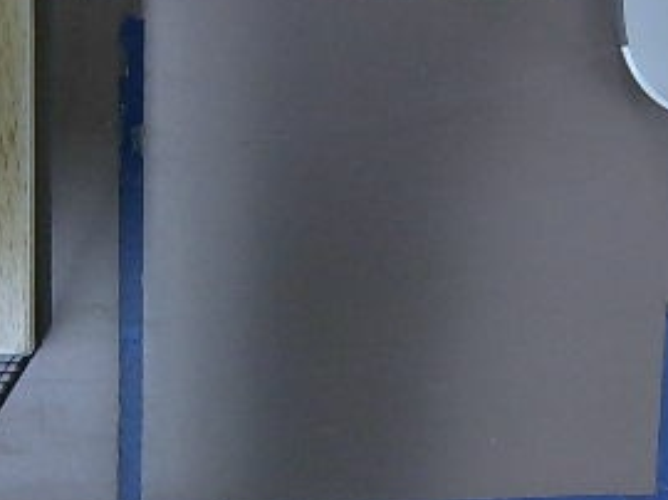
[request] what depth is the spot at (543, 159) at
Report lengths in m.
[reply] 0.49 m
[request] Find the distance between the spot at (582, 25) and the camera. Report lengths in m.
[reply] 0.48 m
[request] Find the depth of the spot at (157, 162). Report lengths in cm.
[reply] 48 cm
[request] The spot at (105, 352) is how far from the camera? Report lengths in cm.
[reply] 50 cm
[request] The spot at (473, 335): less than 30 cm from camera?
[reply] No
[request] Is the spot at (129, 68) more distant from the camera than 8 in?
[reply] Yes
